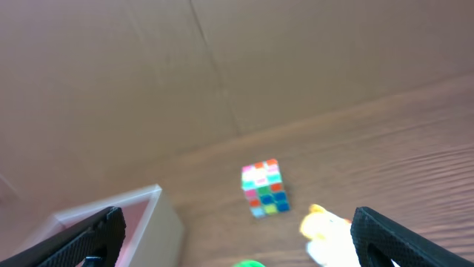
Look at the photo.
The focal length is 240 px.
Input: fingertips to the colour-tiled puzzle cube, forward component along the approach axis only? Tell me briefly.
Output: Estimated 20.9 cm.
Input: how much do we shift the wrist sideways to center the fingers on the colour-tiled puzzle cube
Tell me briefly.
Output: From here, 3.8 cm right.
